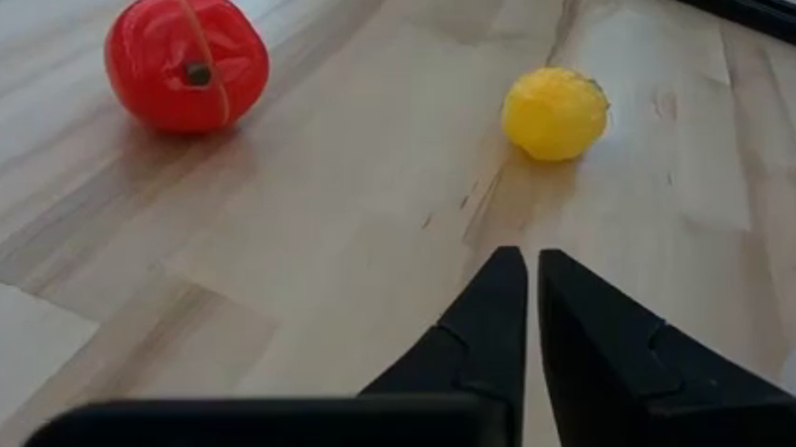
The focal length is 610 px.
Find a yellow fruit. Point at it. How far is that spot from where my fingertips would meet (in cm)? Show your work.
Where the fingertips would meet: pixel (532, 285), depth ≈ 11.0 cm
Yellow fruit: pixel (556, 106), depth ≈ 28.7 cm
Ahead = object depth − fingertip depth = 28.7 − 11.0 = 17.7 cm
Right of the fingertips ≈ 2.8 cm
Down from the fingertips ≈ -5.3 cm
Distance = √(ahead² + right² + down²) = √(17.7² + 2.8² + (-5.3)²) = 18.7 cm
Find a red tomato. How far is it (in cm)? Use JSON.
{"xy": [184, 51], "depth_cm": 22.6}
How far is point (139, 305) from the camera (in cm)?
18.9
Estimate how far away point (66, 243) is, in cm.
19.9
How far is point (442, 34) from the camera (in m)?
0.397
